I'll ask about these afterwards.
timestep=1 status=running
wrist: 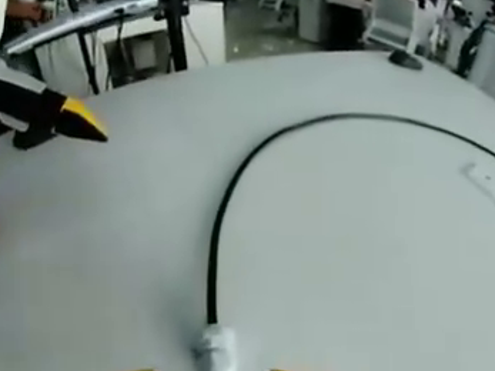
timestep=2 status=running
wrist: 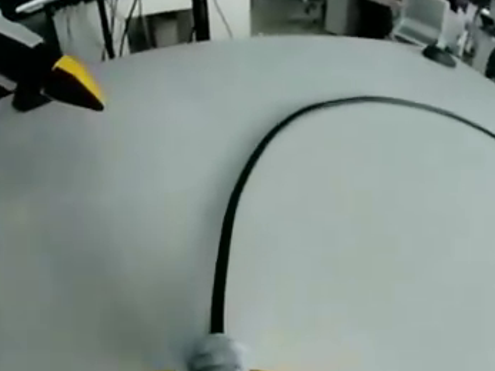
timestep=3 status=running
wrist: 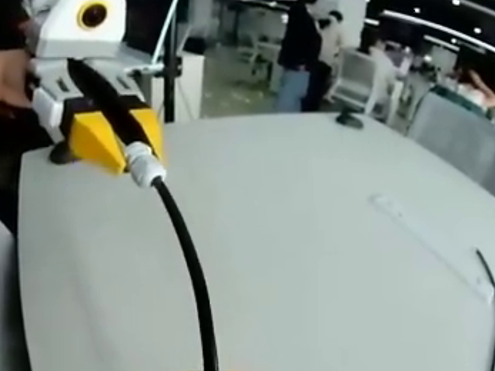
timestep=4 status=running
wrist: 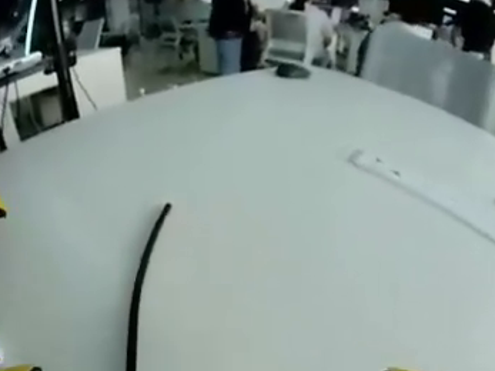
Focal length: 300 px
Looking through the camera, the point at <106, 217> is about 0.269 metres away.
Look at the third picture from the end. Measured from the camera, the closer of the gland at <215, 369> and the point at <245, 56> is the gland at <215, 369>.
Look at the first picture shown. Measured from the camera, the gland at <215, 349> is 0.145 metres away.
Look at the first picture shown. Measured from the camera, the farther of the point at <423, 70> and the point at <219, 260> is the point at <423, 70>.
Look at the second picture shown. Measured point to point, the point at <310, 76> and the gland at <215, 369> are 0.368 metres apart.
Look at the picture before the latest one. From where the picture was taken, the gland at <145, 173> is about 0.171 metres away.
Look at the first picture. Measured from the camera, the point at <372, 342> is 0.167 metres away.
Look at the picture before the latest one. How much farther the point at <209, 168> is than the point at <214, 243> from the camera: 0.168 metres.
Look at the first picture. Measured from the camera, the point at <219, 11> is 1.651 metres away.
